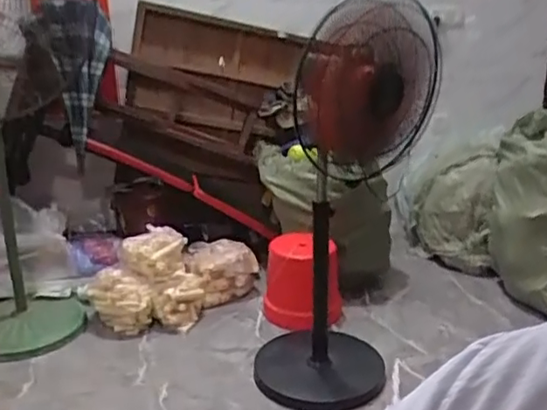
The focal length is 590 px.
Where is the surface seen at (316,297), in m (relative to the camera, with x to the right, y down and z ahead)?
(0.147, 0.314, 2.015)

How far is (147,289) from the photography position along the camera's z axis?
7.258 ft

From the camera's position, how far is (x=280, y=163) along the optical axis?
2486mm

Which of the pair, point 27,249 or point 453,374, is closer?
point 453,374

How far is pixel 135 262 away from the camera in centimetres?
226.8

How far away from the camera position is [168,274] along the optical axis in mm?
2304

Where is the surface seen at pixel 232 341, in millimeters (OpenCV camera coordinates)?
(-144, 483, 2107)

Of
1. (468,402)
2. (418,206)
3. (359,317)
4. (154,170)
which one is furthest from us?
(418,206)

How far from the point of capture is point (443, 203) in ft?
8.933

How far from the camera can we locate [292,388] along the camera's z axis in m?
1.781

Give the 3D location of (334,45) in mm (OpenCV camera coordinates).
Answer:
(147, -385, 1436)

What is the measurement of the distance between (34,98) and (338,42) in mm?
1211

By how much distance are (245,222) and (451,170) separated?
999mm

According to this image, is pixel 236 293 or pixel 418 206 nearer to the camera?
pixel 236 293

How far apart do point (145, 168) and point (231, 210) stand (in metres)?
0.453

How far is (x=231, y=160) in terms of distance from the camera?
2.762m

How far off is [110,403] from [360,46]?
1.231 metres

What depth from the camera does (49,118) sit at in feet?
7.440

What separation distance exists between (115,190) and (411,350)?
4.255 ft

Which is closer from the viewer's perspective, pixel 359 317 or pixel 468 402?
pixel 468 402

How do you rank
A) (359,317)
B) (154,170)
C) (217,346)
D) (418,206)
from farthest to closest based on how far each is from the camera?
(418,206) > (154,170) > (359,317) > (217,346)

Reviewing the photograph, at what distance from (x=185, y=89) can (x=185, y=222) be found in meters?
0.745

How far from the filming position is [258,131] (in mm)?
2781
